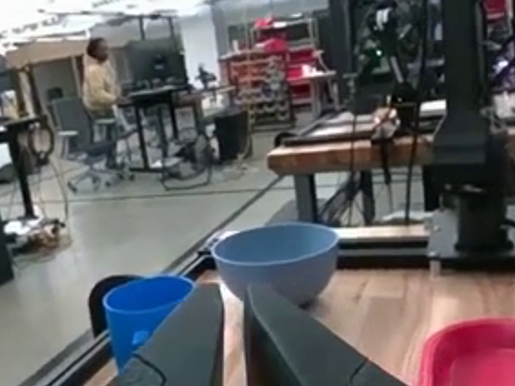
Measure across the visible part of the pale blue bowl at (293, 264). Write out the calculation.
Real size ≈ 13.5 cm
Edges: (217, 264), (335, 264)
Size in pixels = 335 − 217 = 118 px
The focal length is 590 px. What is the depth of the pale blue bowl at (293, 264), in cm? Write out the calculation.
Depth = focal length × real size / size in pixels = 590 × 13.5 / 118 = 67.5 cm
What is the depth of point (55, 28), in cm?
559.5
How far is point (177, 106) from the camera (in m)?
5.200
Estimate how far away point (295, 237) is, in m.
0.761
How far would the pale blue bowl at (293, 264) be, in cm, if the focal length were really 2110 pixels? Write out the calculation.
Depth = focal length × real size / size in pixels = 2110 × 13.5 / 118 = 241.4 cm
